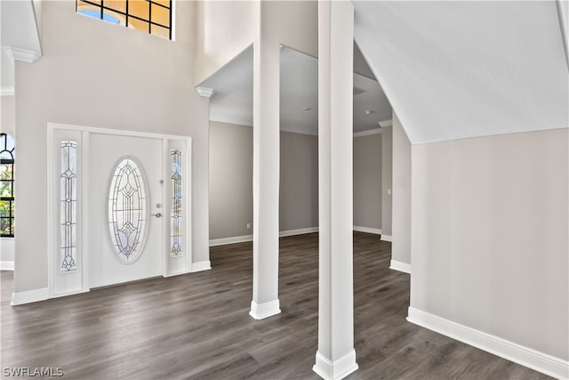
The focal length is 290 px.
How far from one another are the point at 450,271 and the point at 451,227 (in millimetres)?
392

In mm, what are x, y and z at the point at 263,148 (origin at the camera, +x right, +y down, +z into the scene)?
(-211, -422, 2885)

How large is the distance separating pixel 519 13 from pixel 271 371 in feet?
8.64

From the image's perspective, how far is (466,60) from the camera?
1.93 metres

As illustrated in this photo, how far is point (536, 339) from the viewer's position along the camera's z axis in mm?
2041

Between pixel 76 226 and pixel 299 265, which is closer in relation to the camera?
pixel 76 226

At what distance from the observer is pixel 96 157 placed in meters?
3.64

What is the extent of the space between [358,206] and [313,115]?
10.8 ft

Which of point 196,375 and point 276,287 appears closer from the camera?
point 196,375

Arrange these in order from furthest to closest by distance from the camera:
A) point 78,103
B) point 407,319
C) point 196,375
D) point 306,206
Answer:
point 306,206, point 78,103, point 407,319, point 196,375

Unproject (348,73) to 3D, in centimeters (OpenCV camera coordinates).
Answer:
(46, -83, 203)

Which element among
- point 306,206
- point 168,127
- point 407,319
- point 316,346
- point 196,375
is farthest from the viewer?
point 306,206

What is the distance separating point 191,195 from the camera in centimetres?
432

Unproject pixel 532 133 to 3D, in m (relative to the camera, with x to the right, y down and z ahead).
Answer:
(1.80, -0.41, 2.07)

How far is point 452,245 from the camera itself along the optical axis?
249 cm

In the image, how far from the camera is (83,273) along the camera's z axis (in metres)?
3.50

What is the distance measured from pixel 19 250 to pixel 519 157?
16.0 feet

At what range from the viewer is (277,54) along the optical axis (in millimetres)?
2953

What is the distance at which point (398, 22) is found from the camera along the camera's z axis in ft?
6.53

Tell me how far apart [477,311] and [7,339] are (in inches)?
155

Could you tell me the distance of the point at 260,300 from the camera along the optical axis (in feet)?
9.30

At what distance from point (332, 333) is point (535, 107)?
2043mm

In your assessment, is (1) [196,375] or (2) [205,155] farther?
(2) [205,155]
